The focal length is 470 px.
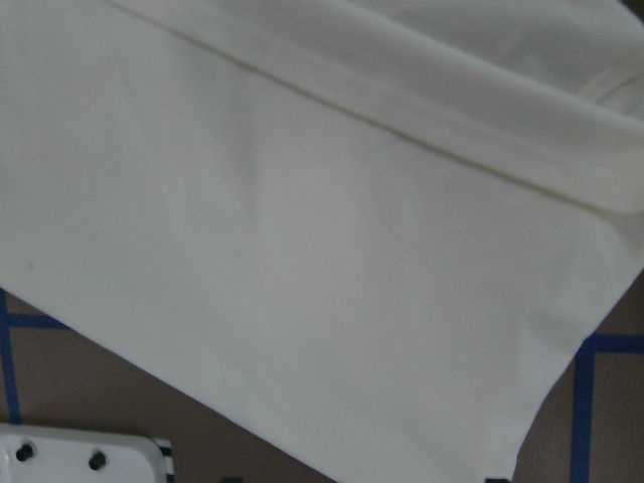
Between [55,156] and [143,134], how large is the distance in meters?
0.063

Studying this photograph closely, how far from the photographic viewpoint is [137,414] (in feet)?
1.013

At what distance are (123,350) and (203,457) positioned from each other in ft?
0.285

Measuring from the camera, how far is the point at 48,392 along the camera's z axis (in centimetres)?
32.3

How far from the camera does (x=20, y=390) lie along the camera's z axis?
0.329m

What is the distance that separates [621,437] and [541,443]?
0.041 metres

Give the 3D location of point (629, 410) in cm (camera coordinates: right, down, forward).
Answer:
(16.5, 9.2, 24.9)

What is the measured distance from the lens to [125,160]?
0.918 ft

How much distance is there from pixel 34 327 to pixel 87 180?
0.380 feet

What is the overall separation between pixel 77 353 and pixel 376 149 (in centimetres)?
24.0

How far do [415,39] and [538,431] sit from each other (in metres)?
0.221

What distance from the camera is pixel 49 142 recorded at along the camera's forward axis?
290 mm

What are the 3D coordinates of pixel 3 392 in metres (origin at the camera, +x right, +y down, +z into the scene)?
(-0.227, 0.109, 0.329)

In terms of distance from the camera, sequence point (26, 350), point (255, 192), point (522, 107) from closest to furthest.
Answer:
1. point (522, 107)
2. point (255, 192)
3. point (26, 350)

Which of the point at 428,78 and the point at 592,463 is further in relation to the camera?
the point at 592,463

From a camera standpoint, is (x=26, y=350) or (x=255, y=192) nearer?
(x=255, y=192)

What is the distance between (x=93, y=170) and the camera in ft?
0.936

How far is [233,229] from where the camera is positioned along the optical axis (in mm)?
270

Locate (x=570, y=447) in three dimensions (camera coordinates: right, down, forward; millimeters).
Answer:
(137, 115, 257)

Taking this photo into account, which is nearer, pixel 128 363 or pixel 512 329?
pixel 512 329

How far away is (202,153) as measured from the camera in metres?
0.269

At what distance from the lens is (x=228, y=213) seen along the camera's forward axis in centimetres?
27.0

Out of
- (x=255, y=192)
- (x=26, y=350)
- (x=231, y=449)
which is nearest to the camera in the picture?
(x=255, y=192)
